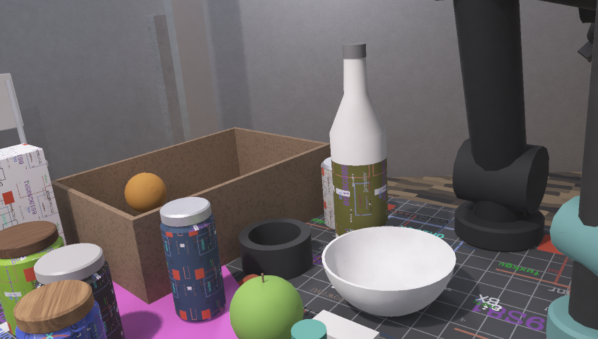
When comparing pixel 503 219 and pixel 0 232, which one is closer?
pixel 0 232

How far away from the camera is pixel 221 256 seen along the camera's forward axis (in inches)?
28.92

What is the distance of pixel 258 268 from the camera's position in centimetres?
68.7

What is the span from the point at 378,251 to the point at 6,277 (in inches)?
17.81

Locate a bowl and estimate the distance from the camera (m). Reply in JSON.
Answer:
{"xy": [388, 269], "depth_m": 0.670}

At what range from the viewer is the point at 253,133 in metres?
0.999

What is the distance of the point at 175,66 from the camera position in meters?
2.039

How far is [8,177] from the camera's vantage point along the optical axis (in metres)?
0.669

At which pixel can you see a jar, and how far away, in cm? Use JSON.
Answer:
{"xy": [59, 313], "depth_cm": 39.4}

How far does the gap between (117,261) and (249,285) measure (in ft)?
0.798

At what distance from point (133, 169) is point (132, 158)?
19mm

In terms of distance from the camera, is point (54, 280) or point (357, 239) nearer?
point (54, 280)

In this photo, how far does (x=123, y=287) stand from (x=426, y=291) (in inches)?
16.29

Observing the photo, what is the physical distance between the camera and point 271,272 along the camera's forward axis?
0.683m

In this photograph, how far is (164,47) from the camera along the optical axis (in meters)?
2.457

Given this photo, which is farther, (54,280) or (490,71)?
(490,71)

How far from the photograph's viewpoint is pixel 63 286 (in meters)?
0.432

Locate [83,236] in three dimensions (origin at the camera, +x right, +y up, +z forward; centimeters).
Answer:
(-32.2, -9.9, 75.4)

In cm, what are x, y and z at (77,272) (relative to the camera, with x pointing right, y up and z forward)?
(-22.2, -10.4, 50.6)
